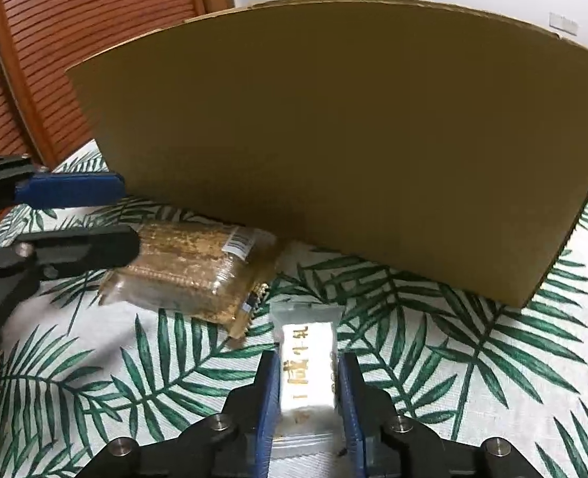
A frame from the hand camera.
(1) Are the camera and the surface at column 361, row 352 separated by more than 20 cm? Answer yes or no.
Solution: No
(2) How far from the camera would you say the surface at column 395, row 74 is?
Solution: Approximately 9.3 cm
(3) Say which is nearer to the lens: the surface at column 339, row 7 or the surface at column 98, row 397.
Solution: The surface at column 339, row 7
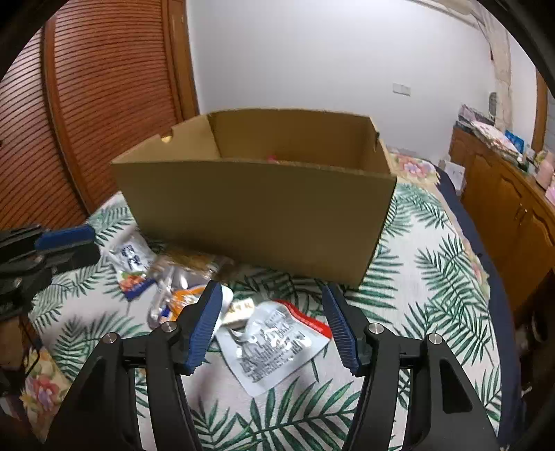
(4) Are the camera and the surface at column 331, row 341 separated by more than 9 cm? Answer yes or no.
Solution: Yes
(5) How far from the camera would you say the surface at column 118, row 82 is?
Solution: Approximately 56.9 cm
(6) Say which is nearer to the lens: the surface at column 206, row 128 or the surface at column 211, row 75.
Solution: The surface at column 206, row 128
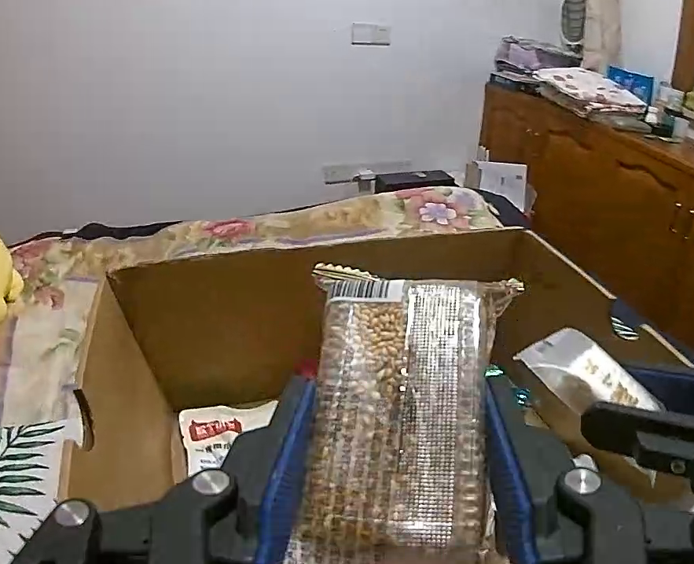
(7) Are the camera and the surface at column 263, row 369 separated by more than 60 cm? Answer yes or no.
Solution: No
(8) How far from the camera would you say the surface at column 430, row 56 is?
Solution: Approximately 191.5 cm
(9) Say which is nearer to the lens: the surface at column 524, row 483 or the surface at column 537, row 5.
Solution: The surface at column 524, row 483
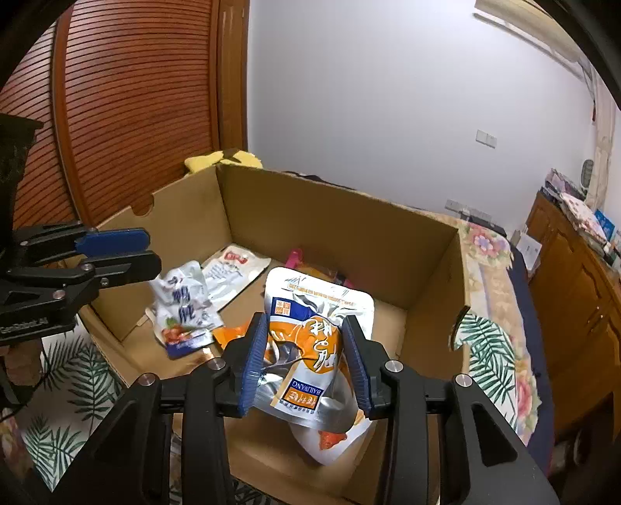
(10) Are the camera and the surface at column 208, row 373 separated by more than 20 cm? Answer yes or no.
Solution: No
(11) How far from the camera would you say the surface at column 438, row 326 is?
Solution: Approximately 15.1 cm
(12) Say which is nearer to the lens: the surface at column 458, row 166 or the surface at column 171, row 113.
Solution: The surface at column 171, row 113
